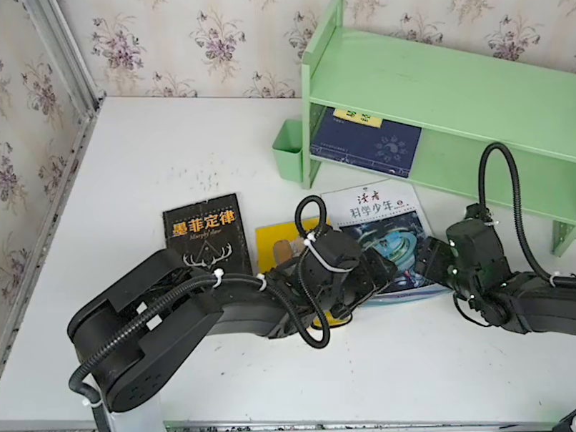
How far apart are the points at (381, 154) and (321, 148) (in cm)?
10.7
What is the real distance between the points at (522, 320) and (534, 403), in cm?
25.0
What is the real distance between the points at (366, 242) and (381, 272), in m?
0.151
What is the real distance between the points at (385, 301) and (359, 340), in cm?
7.8
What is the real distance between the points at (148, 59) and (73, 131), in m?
0.242
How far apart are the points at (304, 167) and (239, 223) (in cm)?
16.4
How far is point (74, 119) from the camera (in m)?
1.214
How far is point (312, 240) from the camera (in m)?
0.723
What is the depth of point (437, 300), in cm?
91.6
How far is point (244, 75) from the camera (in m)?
1.228
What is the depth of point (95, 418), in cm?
53.5
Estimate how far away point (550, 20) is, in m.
1.156
